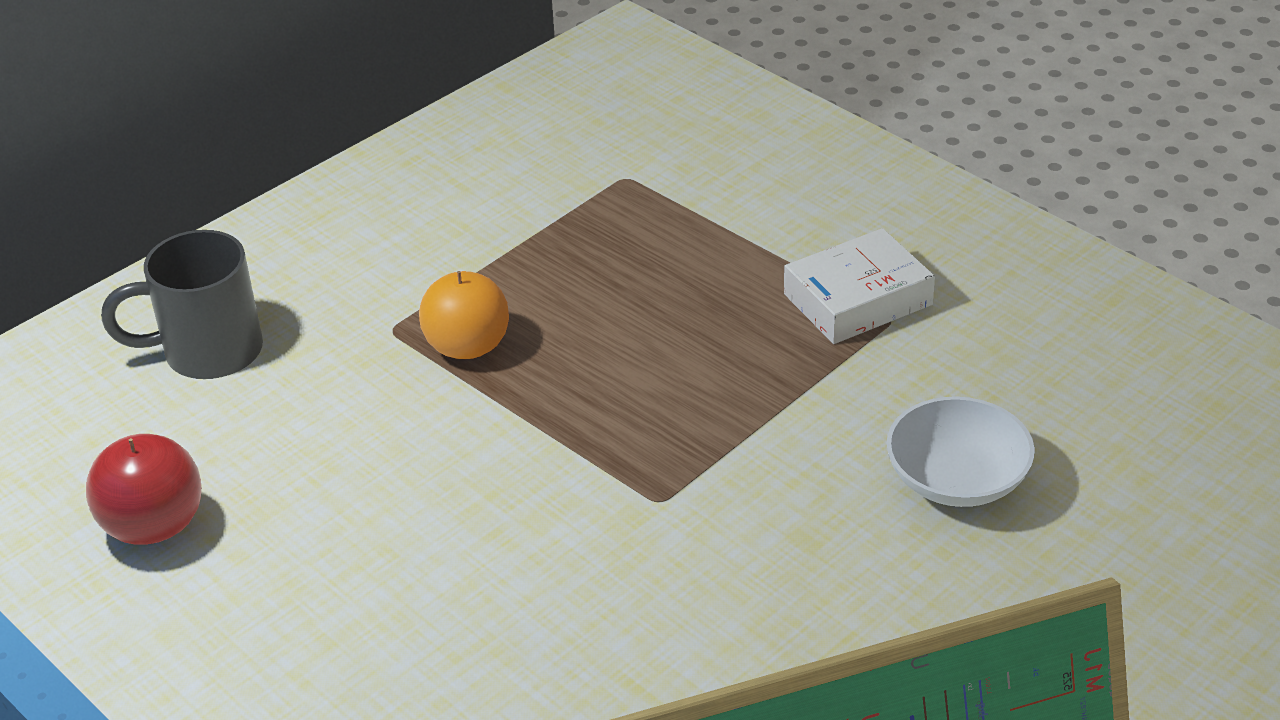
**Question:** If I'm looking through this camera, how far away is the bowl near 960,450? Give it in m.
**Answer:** 1.36 metres

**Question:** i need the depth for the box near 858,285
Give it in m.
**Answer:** 1.46 metres

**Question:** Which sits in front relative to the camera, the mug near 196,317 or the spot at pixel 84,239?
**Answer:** The mug near 196,317

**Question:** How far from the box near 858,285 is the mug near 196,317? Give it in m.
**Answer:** 0.47 metres

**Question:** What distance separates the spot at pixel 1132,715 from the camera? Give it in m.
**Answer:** 1.19 metres

